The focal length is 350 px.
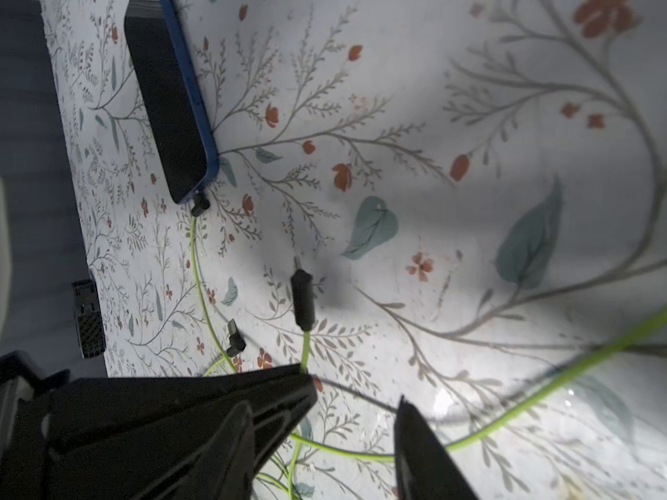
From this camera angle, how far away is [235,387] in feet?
0.396

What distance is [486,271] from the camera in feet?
0.383

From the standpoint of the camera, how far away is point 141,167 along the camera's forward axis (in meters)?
0.310

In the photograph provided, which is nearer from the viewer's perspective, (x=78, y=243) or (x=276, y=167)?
(x=276, y=167)

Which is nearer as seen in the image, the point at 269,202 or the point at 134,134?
the point at 269,202

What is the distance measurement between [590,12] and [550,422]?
11.0 cm

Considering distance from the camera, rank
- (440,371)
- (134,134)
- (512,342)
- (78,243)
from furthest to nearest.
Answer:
1. (78,243)
2. (134,134)
3. (440,371)
4. (512,342)

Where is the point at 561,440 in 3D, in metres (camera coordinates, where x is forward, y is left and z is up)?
(0.112, -0.070, -0.054)

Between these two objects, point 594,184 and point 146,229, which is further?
point 146,229

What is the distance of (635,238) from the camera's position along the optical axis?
9.0cm

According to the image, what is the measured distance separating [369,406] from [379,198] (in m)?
0.091

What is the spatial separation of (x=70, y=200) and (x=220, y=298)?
0.471 meters

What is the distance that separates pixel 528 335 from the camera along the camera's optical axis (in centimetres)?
11.2

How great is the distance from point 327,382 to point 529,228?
122mm

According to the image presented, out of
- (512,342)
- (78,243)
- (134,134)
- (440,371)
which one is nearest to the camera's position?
(512,342)

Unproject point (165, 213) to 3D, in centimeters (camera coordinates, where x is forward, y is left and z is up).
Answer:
(29.0, 14.2, 3.0)

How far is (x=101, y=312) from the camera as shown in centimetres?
50.6

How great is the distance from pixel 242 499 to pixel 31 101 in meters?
0.692

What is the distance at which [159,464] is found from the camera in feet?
0.325

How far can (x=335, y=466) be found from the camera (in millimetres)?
193

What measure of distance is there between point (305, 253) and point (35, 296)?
1.834ft

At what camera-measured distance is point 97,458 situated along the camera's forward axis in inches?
3.83

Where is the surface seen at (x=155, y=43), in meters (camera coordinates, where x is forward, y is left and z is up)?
(0.231, 0.123, 0.134)
